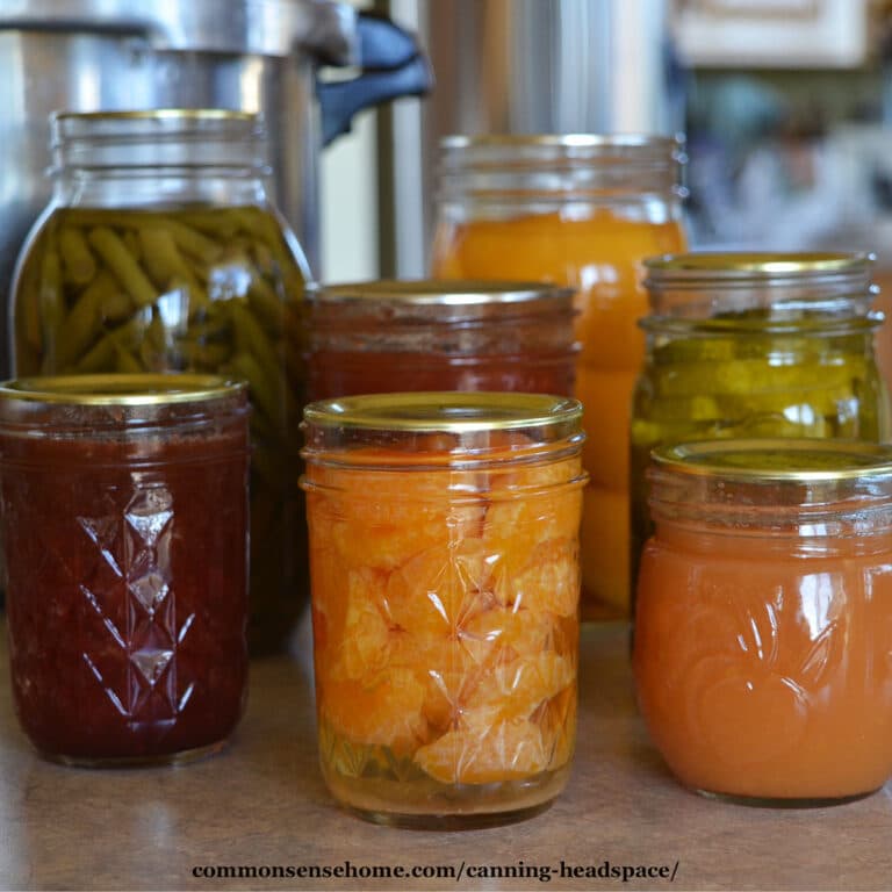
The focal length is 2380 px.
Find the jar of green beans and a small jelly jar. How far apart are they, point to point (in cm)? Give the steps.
Jar of green beans: pixel (178, 300), depth ≈ 70.9 cm
Small jelly jar: pixel (446, 602), depth ≈ 60.0 cm
Difference in the image plane ≈ 11.5 cm
Depth difference = 70.9 - 60.0 = 10.9 cm
Straight-line distance = √(difference in the image plane² + depth difference²) = √(11.5² + 10.9²) = 15.8 cm
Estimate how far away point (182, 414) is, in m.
0.64
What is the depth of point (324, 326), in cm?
71.0
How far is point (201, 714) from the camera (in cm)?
65.4
